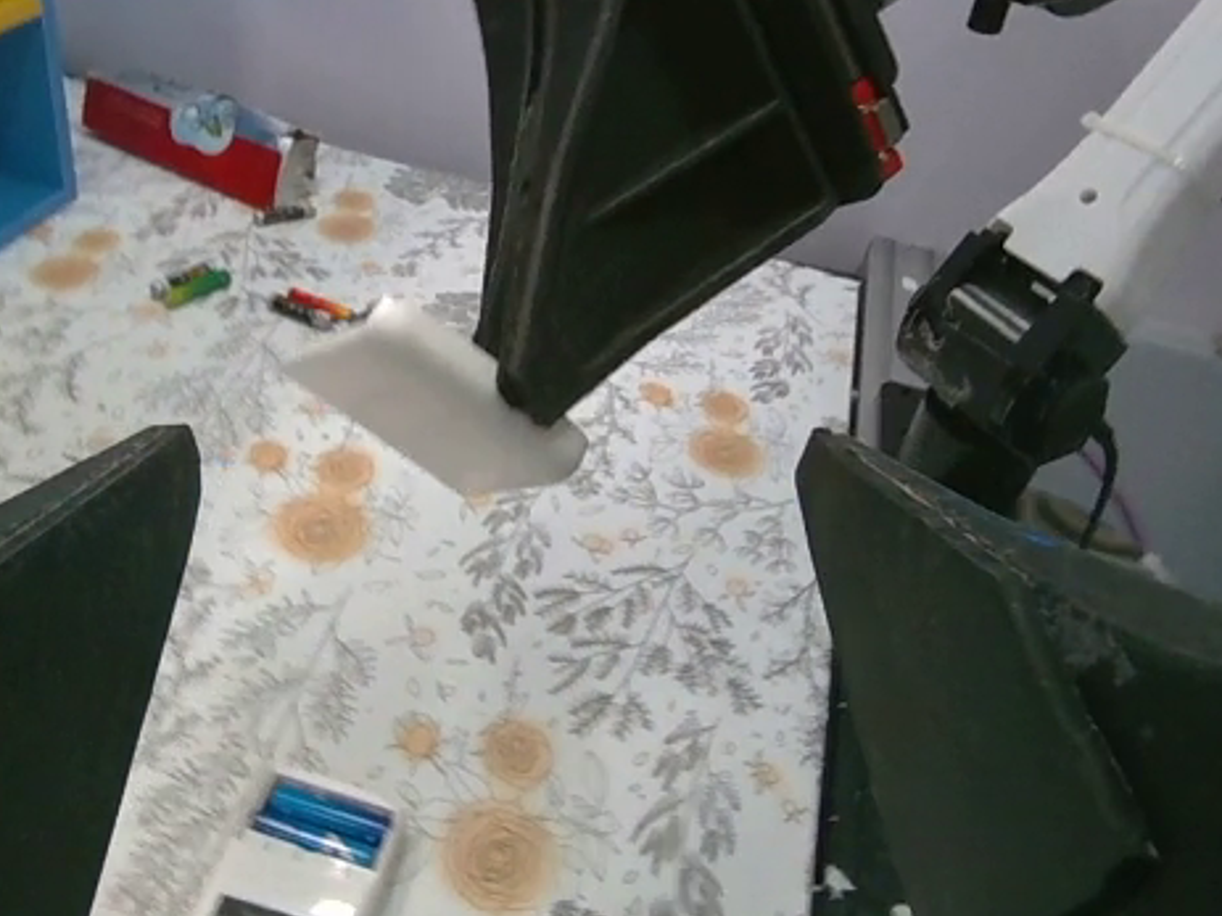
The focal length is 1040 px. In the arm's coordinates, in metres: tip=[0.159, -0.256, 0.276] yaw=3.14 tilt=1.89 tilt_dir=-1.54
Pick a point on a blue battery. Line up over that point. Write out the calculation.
Blue battery: pixel (299, 806)
Going straight down, the gripper lands: below the image
Error right in the image ≈ -0.046 m
Error up in the image ≈ 0.096 m
Image right, in the arm's axes = (cos(yaw), sin(yaw)) = (cos(3.14), sin(3.14)) = (-1.000, 0.002)
Image up, in the arm's axes = (-sin(yaw), cos(yaw)) = (-0.002, -1.000)
Move = error right × image right + error up × image up = -0.046 × (-1.000, 0.002) + 0.096 × (-0.002, -1.000) = (0.046, -0.096) m
Goal = tip + move = (0.159, -0.256) + (0.046, -0.096) = (0.205, -0.352) m
Length of the move = √(0.046² + (-0.096)²) = 0.106 m
Lined up before the move (within 0.02 m)? 0.106 ≥ 0.02, so no
